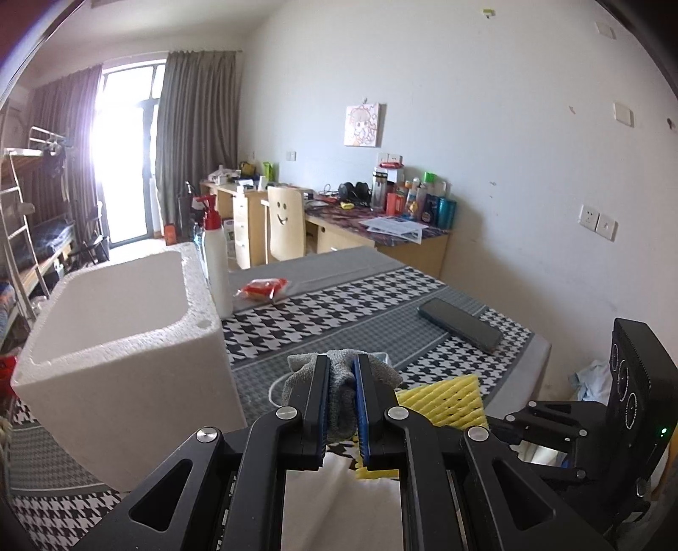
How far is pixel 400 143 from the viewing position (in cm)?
127.2

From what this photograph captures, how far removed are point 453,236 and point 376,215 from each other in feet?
1.321

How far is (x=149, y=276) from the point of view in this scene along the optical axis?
8.66 inches

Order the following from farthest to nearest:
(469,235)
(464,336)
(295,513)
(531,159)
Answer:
1. (469,235)
2. (531,159)
3. (464,336)
4. (295,513)

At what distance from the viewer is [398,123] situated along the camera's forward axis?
1232 mm

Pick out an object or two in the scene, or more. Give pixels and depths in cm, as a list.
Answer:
- foam box [119,322]: 20.9 cm

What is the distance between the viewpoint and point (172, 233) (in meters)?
2.716

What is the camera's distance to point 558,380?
896mm

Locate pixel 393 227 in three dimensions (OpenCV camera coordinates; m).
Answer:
(0.214, -0.278, 1.030)

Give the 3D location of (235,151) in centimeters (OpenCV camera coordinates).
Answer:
(-150.5, -206.0, 310.2)

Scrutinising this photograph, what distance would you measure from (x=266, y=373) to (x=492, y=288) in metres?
1.160

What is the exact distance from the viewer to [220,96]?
2554mm

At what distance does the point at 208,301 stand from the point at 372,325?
308 mm

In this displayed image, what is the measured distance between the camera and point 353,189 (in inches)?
54.52

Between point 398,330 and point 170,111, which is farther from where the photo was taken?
point 170,111

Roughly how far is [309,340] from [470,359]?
25.1 cm

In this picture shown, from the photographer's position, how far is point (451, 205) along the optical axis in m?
1.127

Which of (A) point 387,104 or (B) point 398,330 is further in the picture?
(A) point 387,104
